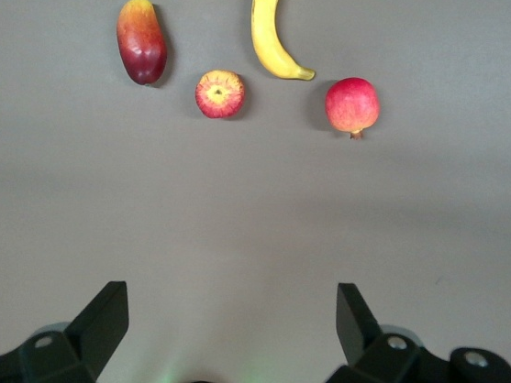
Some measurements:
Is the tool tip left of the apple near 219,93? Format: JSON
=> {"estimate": false}
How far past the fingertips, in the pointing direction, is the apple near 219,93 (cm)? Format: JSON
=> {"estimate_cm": 34.5}
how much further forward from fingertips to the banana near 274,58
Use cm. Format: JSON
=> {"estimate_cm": 36.3}
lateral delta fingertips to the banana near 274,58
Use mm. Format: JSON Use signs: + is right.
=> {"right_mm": 39}
